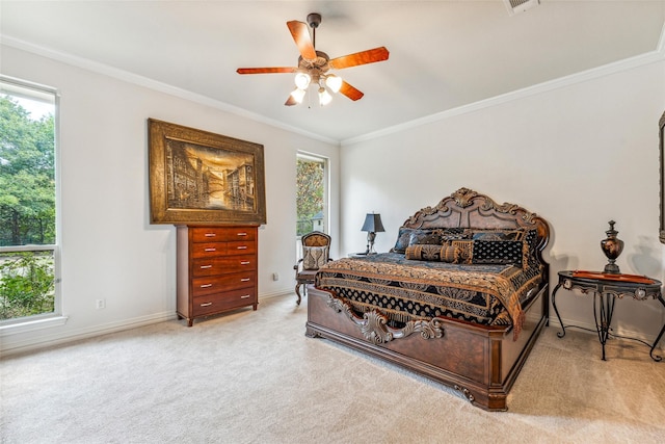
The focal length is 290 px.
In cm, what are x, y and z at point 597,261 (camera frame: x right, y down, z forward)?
(291, 43, 324)

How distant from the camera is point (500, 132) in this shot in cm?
393

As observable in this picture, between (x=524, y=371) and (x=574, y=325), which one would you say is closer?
(x=524, y=371)

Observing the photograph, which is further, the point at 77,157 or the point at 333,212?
the point at 333,212

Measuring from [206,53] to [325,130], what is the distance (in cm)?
256

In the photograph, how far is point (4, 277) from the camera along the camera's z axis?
2.75 meters

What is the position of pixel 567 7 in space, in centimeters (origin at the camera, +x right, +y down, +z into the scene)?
(183, -167, 230)

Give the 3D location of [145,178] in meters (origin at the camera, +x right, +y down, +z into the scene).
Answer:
(-2.23, -0.52, 3.52)

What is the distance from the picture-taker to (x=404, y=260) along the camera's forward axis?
11.0ft

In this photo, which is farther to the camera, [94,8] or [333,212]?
[333,212]

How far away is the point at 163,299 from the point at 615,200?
17.3 ft

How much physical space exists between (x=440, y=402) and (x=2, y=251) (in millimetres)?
3941

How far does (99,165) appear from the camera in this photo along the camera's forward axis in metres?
3.19

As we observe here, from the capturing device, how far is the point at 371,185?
5391mm

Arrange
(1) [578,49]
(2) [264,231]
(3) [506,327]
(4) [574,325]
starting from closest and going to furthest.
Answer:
1. (3) [506,327]
2. (1) [578,49]
3. (4) [574,325]
4. (2) [264,231]

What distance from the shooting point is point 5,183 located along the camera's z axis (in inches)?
108

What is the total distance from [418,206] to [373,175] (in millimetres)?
1075

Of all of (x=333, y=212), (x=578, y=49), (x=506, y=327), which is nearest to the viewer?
(x=506, y=327)

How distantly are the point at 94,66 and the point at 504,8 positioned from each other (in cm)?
396

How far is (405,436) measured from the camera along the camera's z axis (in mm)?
1679

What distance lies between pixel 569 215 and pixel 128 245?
510 cm

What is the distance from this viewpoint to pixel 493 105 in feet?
13.0

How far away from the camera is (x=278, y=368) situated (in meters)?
2.43
